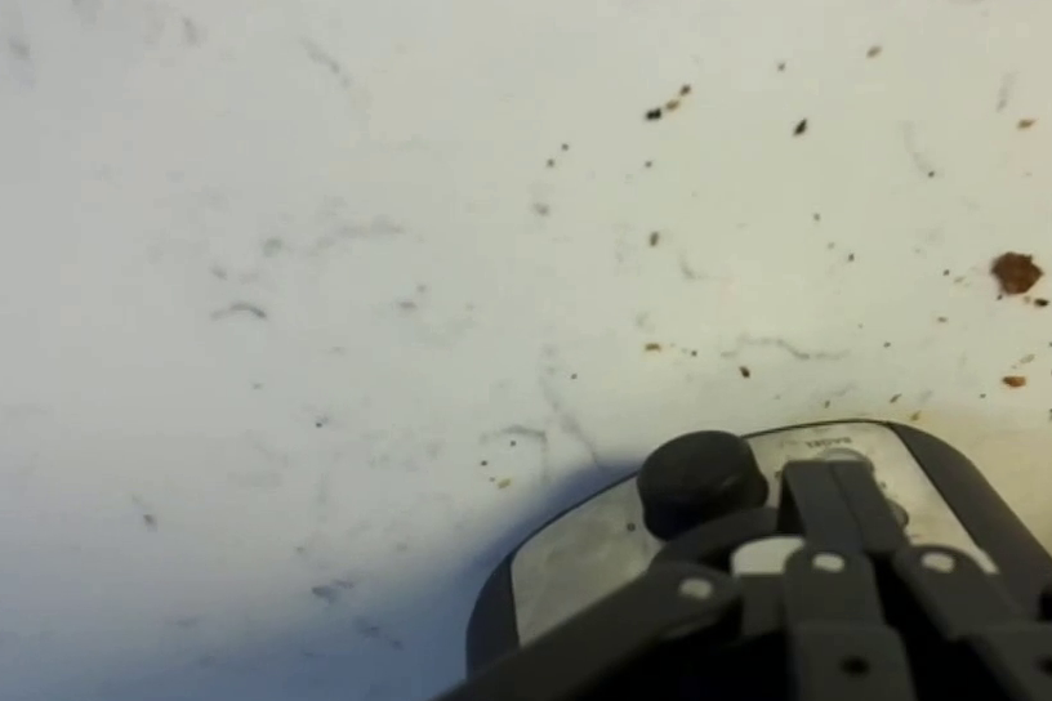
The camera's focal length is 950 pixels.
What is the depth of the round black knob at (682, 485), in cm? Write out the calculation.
Real size ≈ 2.7 cm
Endpoints: (641, 501), (755, 458)
Apparent size = √((755 − 641)² + (501 − 458)²) = 122 px
Distance from the camera = focal length × real size ÷ apparent size = 950 × 2.7 ÷ 122 = 21.0 cm
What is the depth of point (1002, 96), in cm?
22.1
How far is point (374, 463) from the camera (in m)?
0.24
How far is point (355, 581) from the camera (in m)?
0.25
